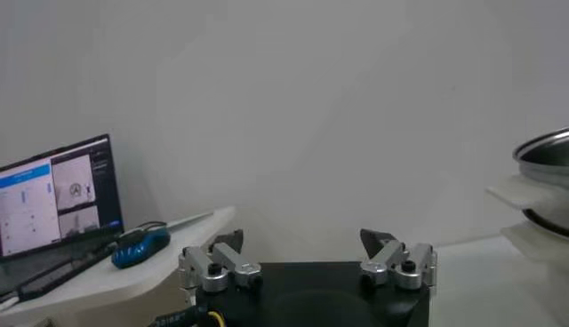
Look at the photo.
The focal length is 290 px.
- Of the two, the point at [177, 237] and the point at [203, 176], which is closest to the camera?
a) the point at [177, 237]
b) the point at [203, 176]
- a
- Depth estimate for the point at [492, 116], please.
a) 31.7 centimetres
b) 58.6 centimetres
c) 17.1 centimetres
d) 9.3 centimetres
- b
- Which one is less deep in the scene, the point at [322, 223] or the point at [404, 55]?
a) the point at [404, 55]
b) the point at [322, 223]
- a
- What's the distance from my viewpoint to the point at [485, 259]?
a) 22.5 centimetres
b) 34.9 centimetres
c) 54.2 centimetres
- c
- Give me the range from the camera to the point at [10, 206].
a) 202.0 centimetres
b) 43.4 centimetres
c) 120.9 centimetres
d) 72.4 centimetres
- d
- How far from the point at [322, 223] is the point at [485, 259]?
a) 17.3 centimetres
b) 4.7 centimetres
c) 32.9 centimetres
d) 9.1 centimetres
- c
